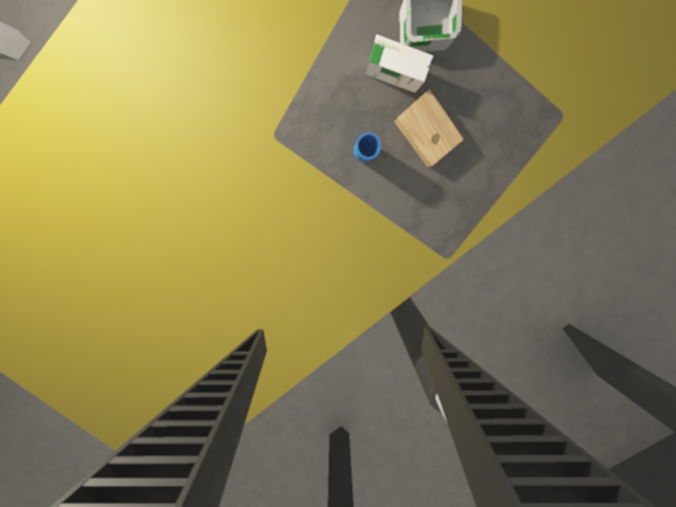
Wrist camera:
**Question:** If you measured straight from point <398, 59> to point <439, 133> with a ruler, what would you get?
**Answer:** 119 mm.

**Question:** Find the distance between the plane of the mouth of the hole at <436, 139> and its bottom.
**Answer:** 7 mm.

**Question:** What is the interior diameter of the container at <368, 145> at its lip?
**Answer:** 31 mm.

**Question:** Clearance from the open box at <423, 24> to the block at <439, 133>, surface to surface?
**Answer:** 58 mm.

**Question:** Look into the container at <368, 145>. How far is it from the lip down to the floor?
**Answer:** 54 mm.

